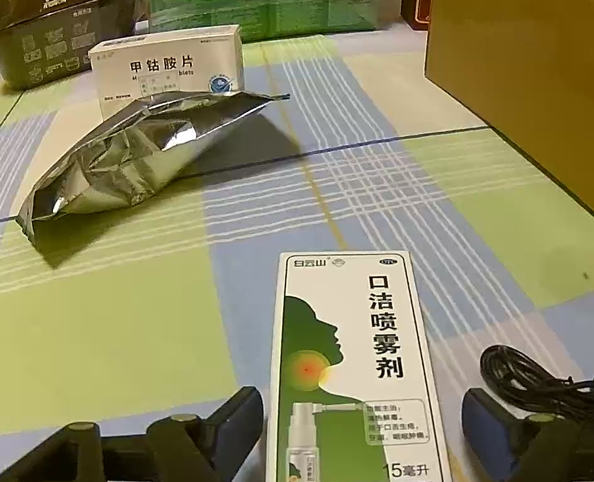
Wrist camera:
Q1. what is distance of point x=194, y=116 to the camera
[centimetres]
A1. approx. 27.6 cm

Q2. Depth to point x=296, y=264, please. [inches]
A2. approx. 7.3 in

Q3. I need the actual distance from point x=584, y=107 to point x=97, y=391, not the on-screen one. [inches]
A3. approx. 12.0 in

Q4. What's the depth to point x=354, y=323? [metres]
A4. approx. 0.160 m

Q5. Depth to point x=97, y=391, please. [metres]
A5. approx. 0.189 m

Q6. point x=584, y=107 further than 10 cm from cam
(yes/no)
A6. yes

